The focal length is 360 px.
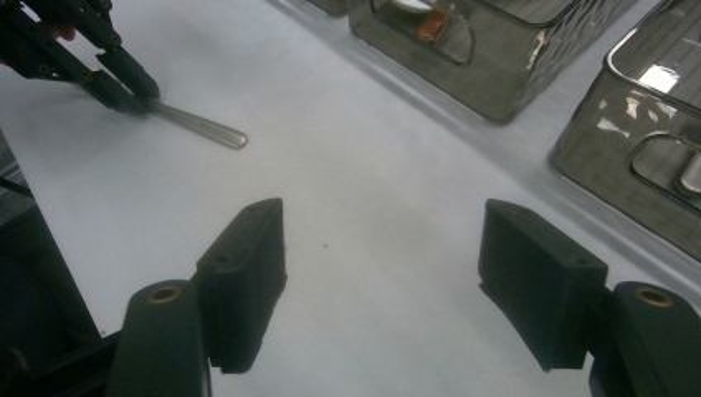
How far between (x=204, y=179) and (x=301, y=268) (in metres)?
0.10

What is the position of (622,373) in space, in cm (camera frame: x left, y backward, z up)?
(-4.4, -5.8, -2.8)

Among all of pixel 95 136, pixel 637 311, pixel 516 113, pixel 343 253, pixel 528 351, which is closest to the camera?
pixel 637 311

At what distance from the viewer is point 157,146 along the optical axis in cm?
26.3

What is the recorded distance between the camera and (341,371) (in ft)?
0.59

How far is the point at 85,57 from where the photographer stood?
315 mm

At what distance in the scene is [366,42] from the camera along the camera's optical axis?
11.26 inches

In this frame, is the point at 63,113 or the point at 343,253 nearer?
the point at 343,253

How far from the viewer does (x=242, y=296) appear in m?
0.07

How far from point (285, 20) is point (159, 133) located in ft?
0.47

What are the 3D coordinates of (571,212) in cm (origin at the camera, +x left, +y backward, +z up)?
(-12.7, -20.5, -0.8)

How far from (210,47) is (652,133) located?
310 millimetres

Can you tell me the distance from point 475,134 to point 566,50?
7.2cm

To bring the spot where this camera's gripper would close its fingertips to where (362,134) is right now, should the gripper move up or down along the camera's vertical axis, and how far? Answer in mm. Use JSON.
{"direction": "up", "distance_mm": 50}

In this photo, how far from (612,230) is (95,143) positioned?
1.154ft

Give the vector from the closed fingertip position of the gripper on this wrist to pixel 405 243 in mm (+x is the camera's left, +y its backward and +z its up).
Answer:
(-23, -96, -19)

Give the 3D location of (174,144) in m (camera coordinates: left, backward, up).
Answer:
(0.128, -0.262, 0.040)

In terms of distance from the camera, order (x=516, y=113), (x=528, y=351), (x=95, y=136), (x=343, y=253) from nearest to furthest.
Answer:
(x=528, y=351)
(x=343, y=253)
(x=516, y=113)
(x=95, y=136)

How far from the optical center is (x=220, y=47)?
1.000 feet

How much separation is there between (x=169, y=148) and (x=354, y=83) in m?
0.14

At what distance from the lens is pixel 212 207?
234 mm

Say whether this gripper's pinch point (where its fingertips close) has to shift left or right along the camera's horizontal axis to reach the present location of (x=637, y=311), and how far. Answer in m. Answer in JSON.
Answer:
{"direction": "right", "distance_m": 0.040}

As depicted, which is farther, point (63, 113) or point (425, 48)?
point (63, 113)

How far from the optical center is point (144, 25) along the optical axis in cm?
32.9

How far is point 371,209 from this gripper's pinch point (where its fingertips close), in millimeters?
108

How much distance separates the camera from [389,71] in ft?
0.88
